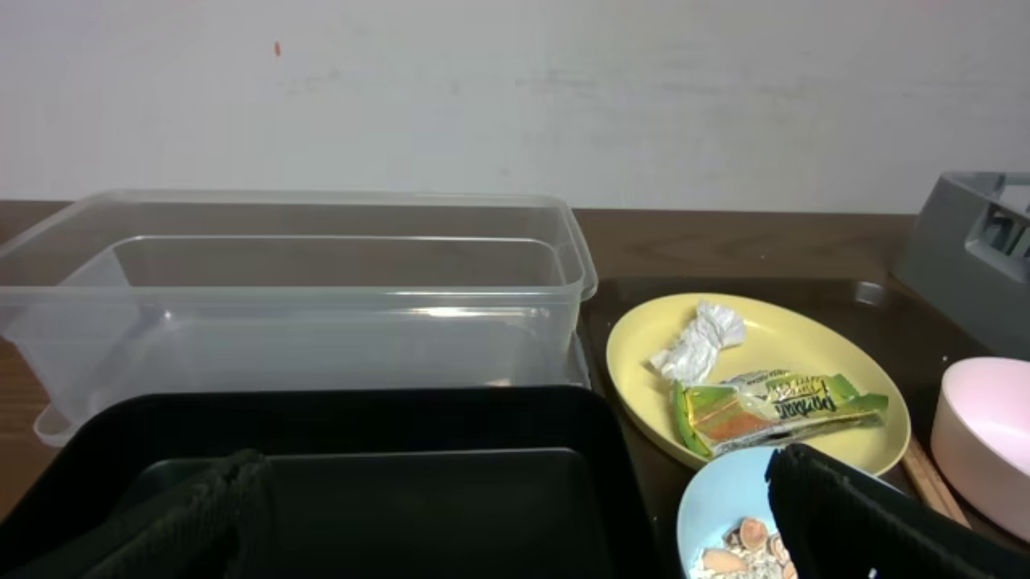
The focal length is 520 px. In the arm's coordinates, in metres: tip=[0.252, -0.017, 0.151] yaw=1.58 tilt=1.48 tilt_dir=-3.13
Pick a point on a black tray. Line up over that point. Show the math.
Black tray: pixel (444, 483)
Spot straight below the gripper: below the image
Gap right in the image ≈ -0.030 m
Gap up in the image ≈ 0.125 m
Image right, in the arm's axes = (cos(yaw), sin(yaw)) = (cos(1.58), sin(1.58)) = (-0.009, 1.000)
Image up, in the arm's axes = (-sin(yaw), cos(yaw)) = (-1.000, -0.009)
Move = gap right × image right + gap up × image up = -0.030 × (-0.009, 1.000) + 0.125 × (-1.000, -0.009) = (-0.125, -0.031) m
Goal = tip + move = (0.252, -0.017) + (-0.125, -0.031) = (0.127, -0.048) m
Distance to move = √((-0.125)² + (-0.031)²) = 0.129 m
Lined up before moving (within 0.02 m)? 0.129 ≥ 0.02, so no
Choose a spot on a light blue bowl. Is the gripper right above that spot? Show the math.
Light blue bowl: pixel (728, 489)
Spot straight below the gripper: below the image
Gap right in the image ≈ 0.111 m
Gap up in the image ≈ 0.104 m
Image right, in the arm's axes = (cos(yaw), sin(yaw)) = (cos(1.58), sin(1.58)) = (-0.009, 1.000)
Image up, in the arm's axes = (-sin(yaw), cos(yaw)) = (-1.000, -0.009)
Move = gap right × image right + gap up × image up = 0.111 × (-0.009, 1.000) + 0.104 × (-1.000, -0.009) = (-0.105, 0.110) m
Goal = tip + move = (0.252, -0.017) + (-0.105, 0.110) = (0.147, 0.093) m
Distance to move = √((-0.105)² + 0.110²) = 0.152 m
Lined up (within 0.02 m)? 0.152 ≥ 0.02, so no
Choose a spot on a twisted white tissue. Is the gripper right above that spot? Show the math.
Twisted white tissue: pixel (716, 330)
Spot straight below the gripper: below the image
Gap right in the image ≈ 0.150 m
Gap up in the image ≈ 0.243 m
Image right, in the arm's axes = (cos(yaw), sin(yaw)) = (cos(1.58), sin(1.58)) = (-0.009, 1.000)
Image up, in the arm's axes = (-sin(yaw), cos(yaw)) = (-1.000, -0.009)
Move = gap right × image right + gap up × image up = 0.150 × (-0.009, 1.000) + 0.243 × (-1.000, -0.009) = (-0.244, 0.148) m
Goal = tip + move = (0.252, -0.017) + (-0.244, 0.148) = (0.008, 0.131) m
Distance to move = √((-0.244)² + 0.148²) = 0.285 m
Lined up (within 0.02 m)? 0.285 ≥ 0.02, so no
